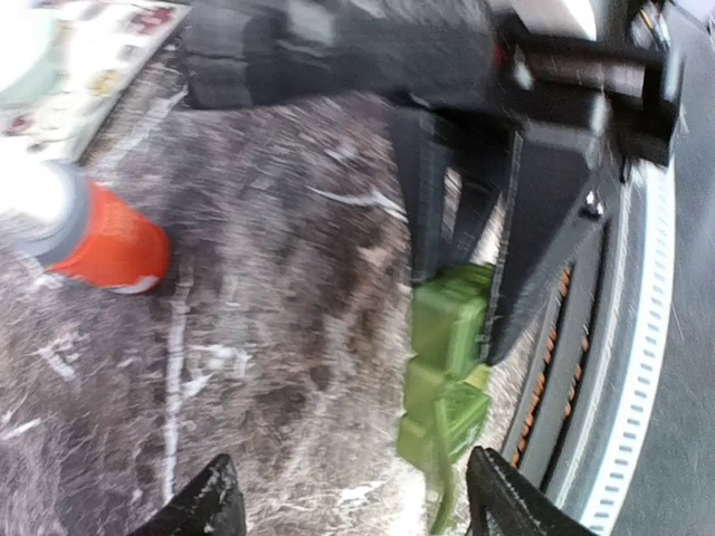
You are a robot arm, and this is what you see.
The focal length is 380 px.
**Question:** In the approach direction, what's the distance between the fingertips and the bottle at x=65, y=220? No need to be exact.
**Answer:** about 73 mm

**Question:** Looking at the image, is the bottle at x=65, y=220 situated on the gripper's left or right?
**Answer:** left

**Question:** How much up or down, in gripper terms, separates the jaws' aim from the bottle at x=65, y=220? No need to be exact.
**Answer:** up: 51 mm

